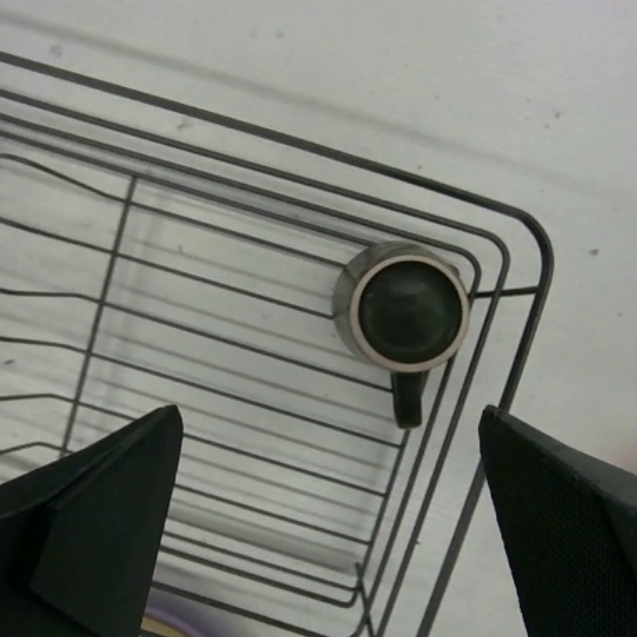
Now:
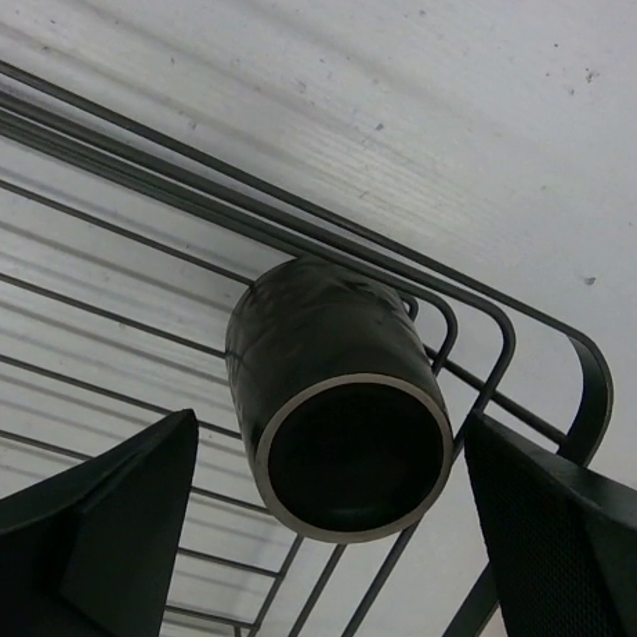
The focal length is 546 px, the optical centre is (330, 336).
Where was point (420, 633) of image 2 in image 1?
hidden
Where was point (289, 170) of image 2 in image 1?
[366, 199]
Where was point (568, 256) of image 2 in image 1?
[572, 235]
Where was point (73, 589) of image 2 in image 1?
on the gripper
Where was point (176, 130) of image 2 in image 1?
[295, 183]
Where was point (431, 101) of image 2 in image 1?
[452, 145]
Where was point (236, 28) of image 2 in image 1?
[327, 121]
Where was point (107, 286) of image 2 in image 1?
[256, 285]
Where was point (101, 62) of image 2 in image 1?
[252, 151]
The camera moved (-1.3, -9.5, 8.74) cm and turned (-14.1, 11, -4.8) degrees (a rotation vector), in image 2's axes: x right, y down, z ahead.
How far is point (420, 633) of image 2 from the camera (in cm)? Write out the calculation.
In image 1: hidden, so can't triangulate
Depth ≈ 29.4 cm
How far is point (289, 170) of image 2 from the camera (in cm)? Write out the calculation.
In image 1: (366, 199)
Lens distortion: small
With the camera's turn undone = (366, 199) rotated by (14.1, -11, 4.8) degrees = (277, 42)
Disparity in y = 42 − 170 = -128 px
Pixels from centre = 42 − 336 = -294 px
Depth = (focal length × move down − pixels from centre × move ahead) / disparity = (546 × (-9.5) − (-294) × 8.74) / (-128) = (-5187 − (-2569.56)) / (-128) = -2617.44 / (-128) = 20.4 cm
